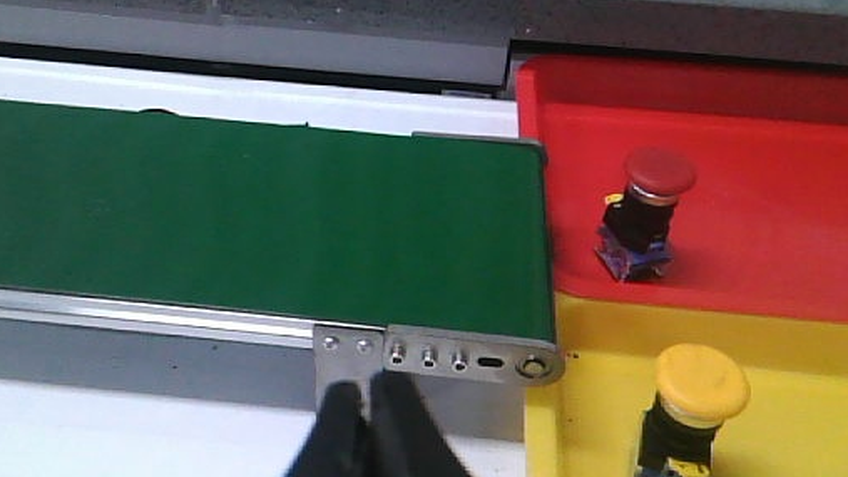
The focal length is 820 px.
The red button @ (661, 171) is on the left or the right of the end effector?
Right.

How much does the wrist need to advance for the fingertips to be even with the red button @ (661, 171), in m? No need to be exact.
Approx. 0.33 meters.

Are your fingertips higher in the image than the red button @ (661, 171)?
No.

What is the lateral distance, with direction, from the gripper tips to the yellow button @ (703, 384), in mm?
Right by 136 millimeters.

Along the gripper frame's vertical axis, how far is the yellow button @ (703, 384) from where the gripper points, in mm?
Down by 113 millimeters.

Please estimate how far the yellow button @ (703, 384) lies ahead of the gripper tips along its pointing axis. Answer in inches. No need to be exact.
Approx. 8 inches.

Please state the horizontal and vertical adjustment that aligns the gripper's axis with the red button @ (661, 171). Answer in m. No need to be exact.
Right by 0.16 meters, down by 0.06 meters.

